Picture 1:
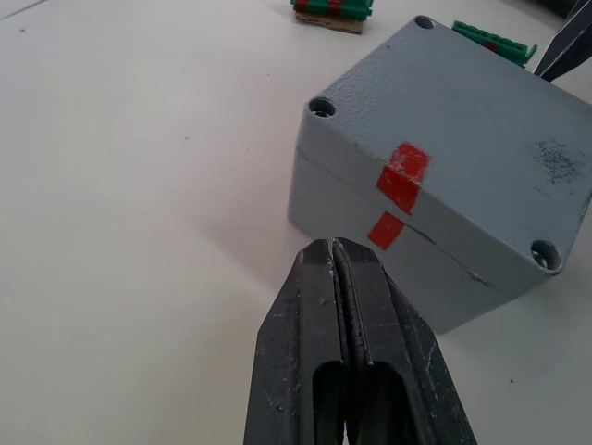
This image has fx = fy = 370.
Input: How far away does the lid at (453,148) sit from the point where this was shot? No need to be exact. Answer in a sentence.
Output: The range from the camera to the lid at (453,148) is 105 millimeters.
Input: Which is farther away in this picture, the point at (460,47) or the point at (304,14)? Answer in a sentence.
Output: Seen from the camera, of the point at (460,47) and the point at (304,14) the further one is the point at (304,14).
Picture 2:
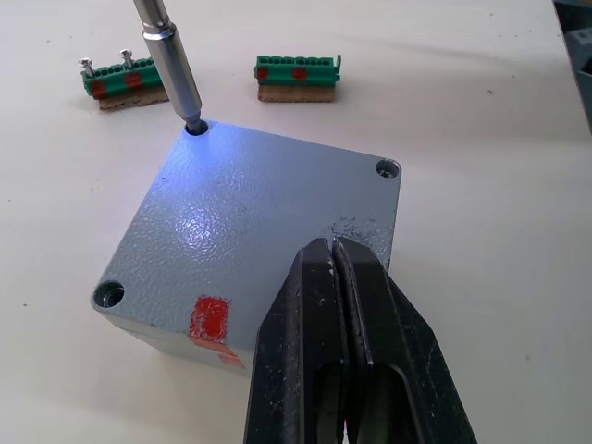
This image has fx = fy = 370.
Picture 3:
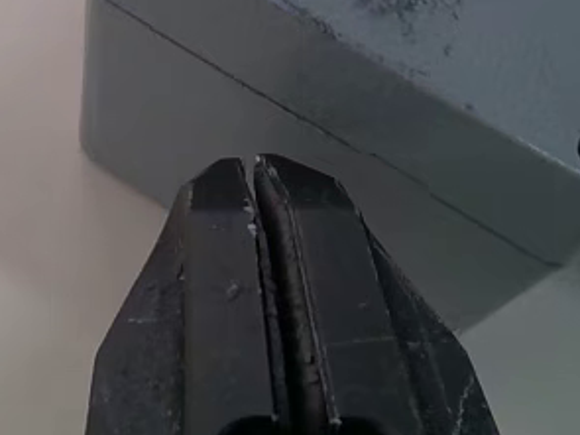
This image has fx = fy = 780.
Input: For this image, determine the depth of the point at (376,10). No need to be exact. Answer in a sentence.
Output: Seen from the camera, the point at (376,10) lies at a depth of 92 millimeters.
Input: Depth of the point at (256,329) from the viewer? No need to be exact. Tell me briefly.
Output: The depth of the point at (256,329) is 65 millimeters.
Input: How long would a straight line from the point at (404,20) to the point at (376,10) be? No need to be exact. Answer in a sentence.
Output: The point at (404,20) and the point at (376,10) sit about 3 millimeters from each other.
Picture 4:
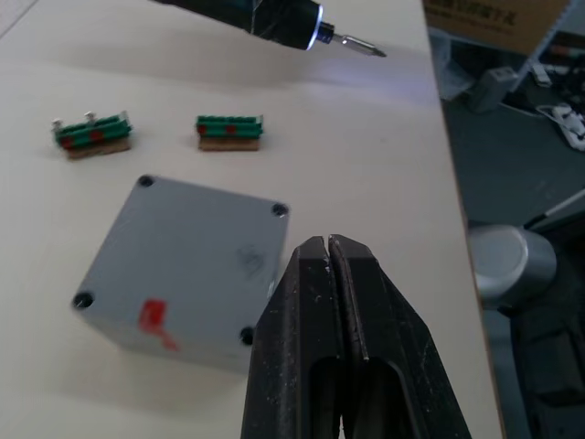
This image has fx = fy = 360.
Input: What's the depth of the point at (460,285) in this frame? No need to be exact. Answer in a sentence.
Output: The point at (460,285) lies at roughly 234 millimeters from the camera.
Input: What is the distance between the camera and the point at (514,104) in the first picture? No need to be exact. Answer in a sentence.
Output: Relative to the camera, the point at (514,104) in the first picture sits at a depth of 117 millimeters.
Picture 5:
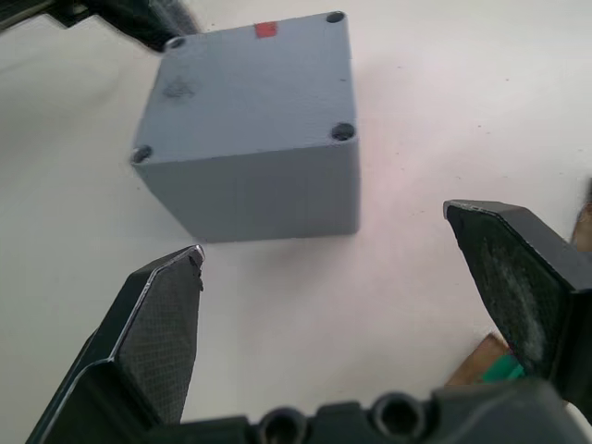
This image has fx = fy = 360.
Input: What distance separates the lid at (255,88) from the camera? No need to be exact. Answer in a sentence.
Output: The z-distance from the camera to the lid at (255,88) is 125 millimeters.
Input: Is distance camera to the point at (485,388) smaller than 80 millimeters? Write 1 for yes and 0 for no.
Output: 1
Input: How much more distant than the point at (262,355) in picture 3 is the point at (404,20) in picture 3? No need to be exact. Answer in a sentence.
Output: The point at (404,20) in picture 3 sits deeper in the scene than the point at (262,355) in picture 3, by 29 millimeters.
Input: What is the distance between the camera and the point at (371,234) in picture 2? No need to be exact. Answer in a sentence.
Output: The camera sees the point at (371,234) in picture 2 at a depth of 110 millimeters.
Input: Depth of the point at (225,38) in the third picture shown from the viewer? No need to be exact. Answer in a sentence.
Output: Measured from the camera, the point at (225,38) in the third picture shown is 95 millimeters away.
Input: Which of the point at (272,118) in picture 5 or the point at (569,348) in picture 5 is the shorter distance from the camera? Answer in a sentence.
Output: Looking at the point at (272,118) in picture 5 and the point at (569,348) in picture 5, what sits nearer the lens is the point at (569,348) in picture 5.
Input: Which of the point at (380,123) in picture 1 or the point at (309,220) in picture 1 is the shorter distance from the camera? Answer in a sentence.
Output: Checking the point at (380,123) in picture 1 against the point at (309,220) in picture 1, the one with less depth is the point at (380,123) in picture 1.
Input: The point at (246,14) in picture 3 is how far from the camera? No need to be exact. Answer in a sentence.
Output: From where the picture was taken, the point at (246,14) in picture 3 is about 91 millimeters away.
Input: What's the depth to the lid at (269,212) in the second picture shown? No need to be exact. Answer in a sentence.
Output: The estimated depth of the lid at (269,212) in the second picture shown from the camera is 113 millimeters.
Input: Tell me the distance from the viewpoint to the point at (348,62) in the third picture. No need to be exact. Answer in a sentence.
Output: The distance between the camera and the point at (348,62) in the third picture comes out to 90 millimeters.
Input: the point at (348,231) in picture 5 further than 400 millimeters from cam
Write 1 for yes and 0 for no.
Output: 0
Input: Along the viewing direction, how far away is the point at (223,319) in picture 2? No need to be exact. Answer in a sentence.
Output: Judging by eye, the point at (223,319) in picture 2 is 96 millimeters from the camera.
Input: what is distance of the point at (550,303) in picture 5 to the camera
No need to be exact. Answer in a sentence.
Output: The range from the camera to the point at (550,303) in picture 5 is 62 millimeters.
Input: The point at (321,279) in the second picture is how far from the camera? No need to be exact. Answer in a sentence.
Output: From where the picture was taken, the point at (321,279) in the second picture is about 73 millimeters away.
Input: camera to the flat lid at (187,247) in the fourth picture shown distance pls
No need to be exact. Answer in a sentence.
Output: The flat lid at (187,247) in the fourth picture shown sits 162 millimeters from the camera.
